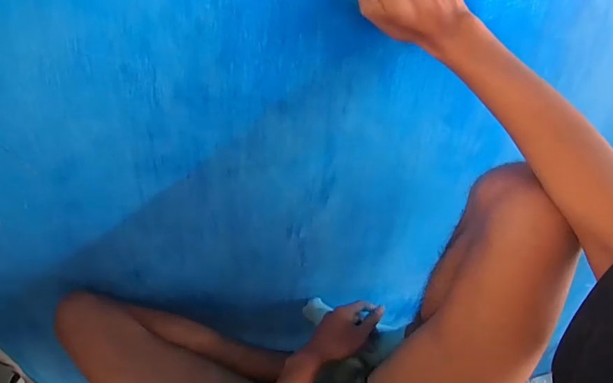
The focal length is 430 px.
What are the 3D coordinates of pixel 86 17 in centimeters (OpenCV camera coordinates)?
(-21.2, -16.5, 35.2)

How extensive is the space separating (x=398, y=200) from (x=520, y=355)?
263 millimetres

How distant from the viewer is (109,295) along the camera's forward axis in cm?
63.6

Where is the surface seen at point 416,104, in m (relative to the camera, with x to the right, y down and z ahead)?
(0.121, -0.092, 0.451)

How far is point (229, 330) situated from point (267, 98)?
41.7 centimetres

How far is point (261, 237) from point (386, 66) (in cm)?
28.0

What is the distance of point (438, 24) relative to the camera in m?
0.339

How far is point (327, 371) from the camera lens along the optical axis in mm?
588

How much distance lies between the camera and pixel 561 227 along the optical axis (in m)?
0.293

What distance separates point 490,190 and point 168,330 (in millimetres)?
458

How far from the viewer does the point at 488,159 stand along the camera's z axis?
0.511 meters

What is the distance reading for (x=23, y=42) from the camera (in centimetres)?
35.6

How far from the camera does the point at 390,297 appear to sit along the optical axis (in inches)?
27.55

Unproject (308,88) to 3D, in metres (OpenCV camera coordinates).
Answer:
(0.003, -0.104, 0.428)

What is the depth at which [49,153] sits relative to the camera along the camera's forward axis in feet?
1.487

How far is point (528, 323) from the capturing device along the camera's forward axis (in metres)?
0.323
